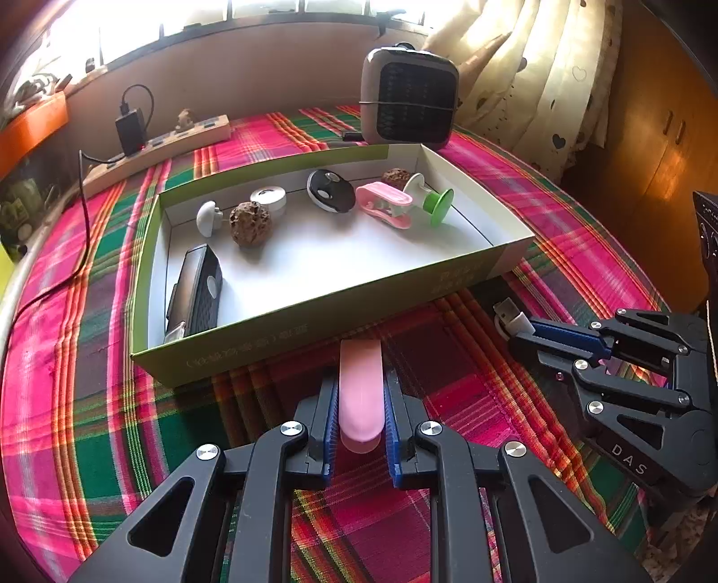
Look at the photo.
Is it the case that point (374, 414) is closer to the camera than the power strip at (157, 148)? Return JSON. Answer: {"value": true}
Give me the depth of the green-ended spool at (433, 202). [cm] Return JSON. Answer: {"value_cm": 18.7}
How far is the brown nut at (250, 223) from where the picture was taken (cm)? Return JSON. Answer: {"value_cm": 15.9}
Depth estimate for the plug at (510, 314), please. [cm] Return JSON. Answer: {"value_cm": 14.4}
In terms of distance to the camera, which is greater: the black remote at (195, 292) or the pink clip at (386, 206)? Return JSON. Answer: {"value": "pink clip"}
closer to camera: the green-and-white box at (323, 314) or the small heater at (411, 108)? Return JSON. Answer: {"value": "green-and-white box"}
